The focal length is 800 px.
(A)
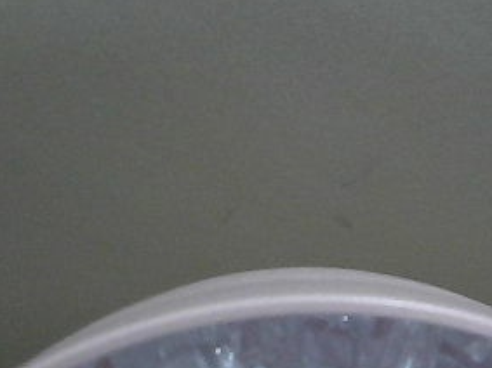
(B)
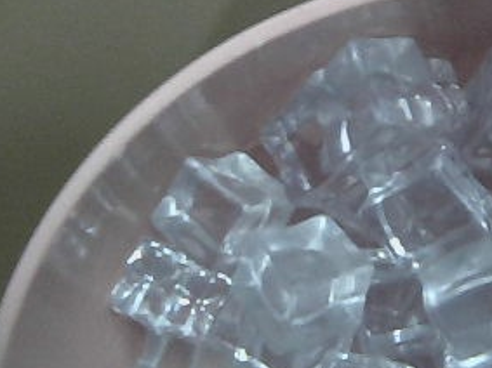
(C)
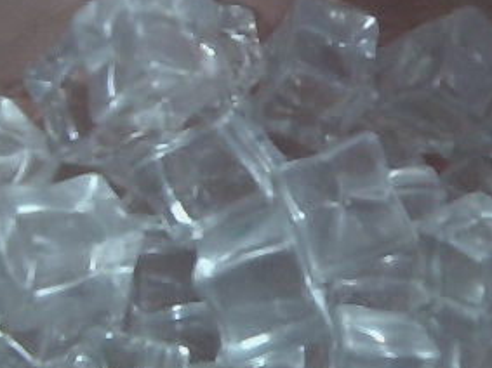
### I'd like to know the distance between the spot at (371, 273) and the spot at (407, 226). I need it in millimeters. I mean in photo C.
12 mm.

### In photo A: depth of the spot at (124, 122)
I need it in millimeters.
233 mm.

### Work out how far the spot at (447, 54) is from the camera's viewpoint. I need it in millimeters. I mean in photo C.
152 mm.

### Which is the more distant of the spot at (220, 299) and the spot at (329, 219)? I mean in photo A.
The spot at (329, 219).

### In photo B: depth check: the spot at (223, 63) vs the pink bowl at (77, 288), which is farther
The pink bowl at (77, 288).

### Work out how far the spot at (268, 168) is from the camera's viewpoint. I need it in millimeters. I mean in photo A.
235 mm.

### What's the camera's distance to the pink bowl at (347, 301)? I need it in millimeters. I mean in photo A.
140 mm.

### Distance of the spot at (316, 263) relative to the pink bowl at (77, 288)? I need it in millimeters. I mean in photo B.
53 mm.

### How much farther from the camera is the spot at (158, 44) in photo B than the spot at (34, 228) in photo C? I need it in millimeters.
74 mm.

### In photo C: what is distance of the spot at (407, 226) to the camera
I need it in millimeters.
164 mm.

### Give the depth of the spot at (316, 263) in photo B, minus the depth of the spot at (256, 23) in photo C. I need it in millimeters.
29 mm.

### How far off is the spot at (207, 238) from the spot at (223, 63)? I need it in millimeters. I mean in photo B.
61 mm.

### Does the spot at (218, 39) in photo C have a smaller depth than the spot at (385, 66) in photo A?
Yep.

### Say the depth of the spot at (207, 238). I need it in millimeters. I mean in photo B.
190 mm.

